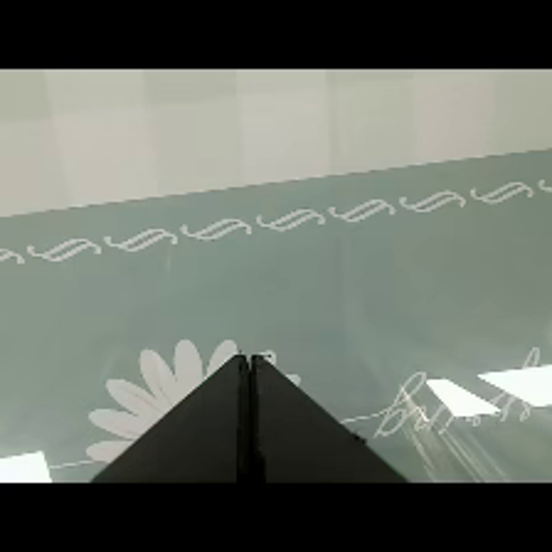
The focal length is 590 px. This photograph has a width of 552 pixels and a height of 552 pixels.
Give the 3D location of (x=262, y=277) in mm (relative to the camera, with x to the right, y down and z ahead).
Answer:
(3, -4, 289)

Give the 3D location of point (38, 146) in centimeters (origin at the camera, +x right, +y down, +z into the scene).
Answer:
(-9.4, -6.0, 25.5)

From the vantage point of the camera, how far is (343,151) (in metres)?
0.27

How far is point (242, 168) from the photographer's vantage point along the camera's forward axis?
10.64 inches

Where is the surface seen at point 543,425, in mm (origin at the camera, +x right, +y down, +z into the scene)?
(165, 81, 342)

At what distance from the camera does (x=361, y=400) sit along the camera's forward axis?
0.32m

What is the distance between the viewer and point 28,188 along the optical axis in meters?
0.26

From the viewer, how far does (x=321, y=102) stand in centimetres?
26.5

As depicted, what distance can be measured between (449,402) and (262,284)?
0.423 feet

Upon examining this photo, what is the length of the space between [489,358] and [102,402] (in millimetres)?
207

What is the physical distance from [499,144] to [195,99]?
14.5 centimetres

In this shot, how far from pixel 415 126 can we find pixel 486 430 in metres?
0.18

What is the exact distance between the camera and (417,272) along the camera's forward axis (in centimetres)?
30.0

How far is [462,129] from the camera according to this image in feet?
0.91

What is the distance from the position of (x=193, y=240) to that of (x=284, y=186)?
0.05m

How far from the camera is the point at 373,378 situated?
0.32 meters

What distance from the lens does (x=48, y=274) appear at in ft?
0.90

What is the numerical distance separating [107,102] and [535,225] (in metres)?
0.22
